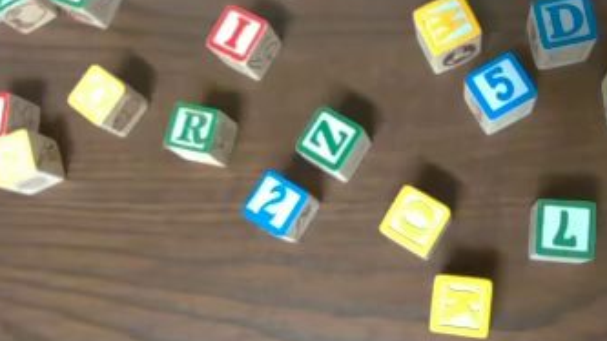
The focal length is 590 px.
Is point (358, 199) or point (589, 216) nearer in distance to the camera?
point (589, 216)

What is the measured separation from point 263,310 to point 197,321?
0.140 feet

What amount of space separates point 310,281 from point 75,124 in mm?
197

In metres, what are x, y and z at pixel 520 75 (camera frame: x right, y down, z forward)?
(0.119, -0.052, 0.317)

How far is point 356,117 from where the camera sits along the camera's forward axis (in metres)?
0.37

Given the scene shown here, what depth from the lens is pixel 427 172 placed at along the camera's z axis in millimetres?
350

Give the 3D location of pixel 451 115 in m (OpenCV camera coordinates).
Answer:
(0.090, -0.033, 0.354)

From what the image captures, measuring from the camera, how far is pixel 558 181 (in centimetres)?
32.9

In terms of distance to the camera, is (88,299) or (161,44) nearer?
(88,299)

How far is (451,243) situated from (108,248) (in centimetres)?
21.9

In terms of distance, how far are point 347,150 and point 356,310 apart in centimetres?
9.4

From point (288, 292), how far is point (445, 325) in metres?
0.10

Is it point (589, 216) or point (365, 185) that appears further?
point (365, 185)

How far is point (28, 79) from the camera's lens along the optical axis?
0.44 m

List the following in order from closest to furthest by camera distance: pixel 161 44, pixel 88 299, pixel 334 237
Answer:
1. pixel 334 237
2. pixel 88 299
3. pixel 161 44

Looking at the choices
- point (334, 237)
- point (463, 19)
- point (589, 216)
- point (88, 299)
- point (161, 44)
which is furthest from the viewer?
point (161, 44)

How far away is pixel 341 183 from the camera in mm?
362

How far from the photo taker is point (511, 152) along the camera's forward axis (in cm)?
34.0

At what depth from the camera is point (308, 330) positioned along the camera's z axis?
348 millimetres

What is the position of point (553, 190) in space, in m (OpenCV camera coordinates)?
(0.144, 0.011, 0.329)

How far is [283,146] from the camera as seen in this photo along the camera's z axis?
14.83 inches

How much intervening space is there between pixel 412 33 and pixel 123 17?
20.1 centimetres

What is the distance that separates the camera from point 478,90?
0.32 metres
